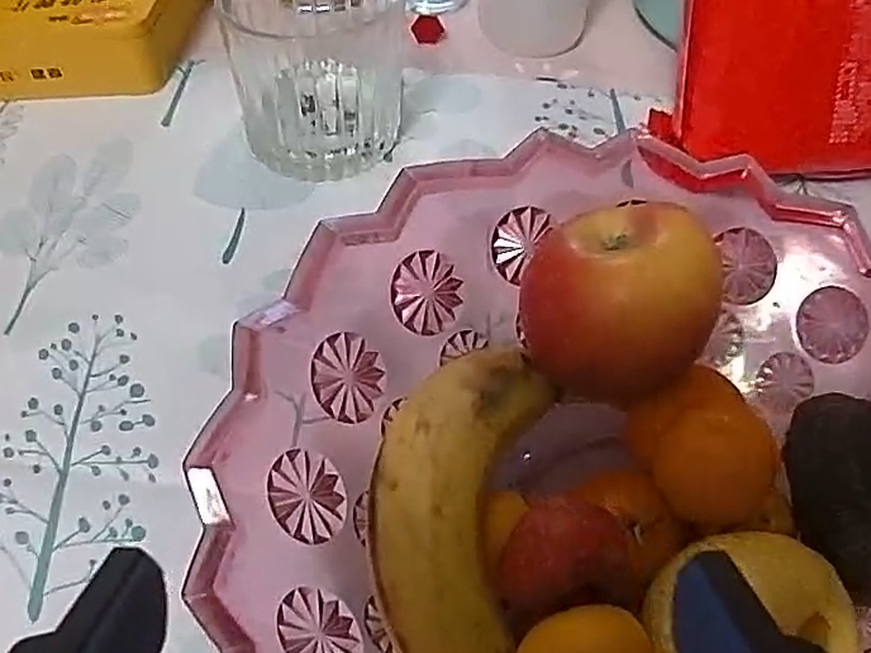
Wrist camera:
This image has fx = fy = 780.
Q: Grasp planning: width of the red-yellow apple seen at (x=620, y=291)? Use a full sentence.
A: The real-world width of the red-yellow apple seen at (x=620, y=291) is close to 6.5 centimeters.
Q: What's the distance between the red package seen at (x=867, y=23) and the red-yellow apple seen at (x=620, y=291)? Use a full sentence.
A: The distance from the red package seen at (x=867, y=23) to the red-yellow apple seen at (x=620, y=291) is 20.6 centimeters.
